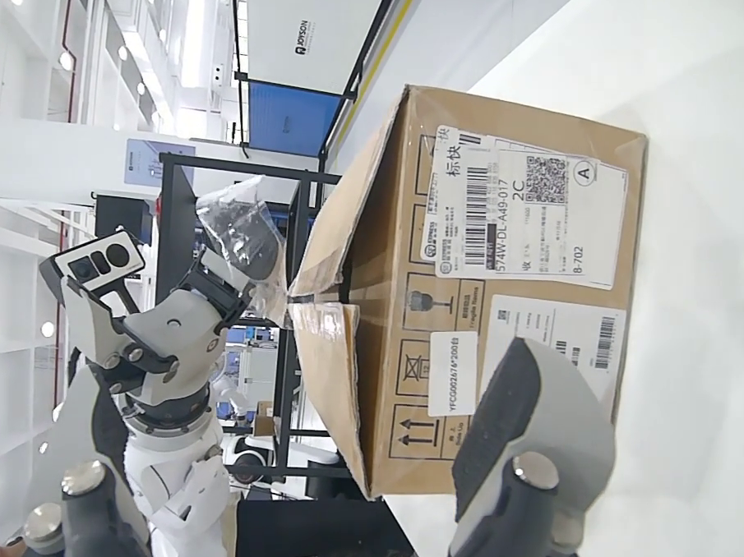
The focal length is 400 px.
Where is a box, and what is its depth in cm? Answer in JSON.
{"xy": [479, 221], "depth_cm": 22.9}
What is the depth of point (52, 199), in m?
3.678
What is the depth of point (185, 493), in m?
0.348
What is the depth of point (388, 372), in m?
0.230
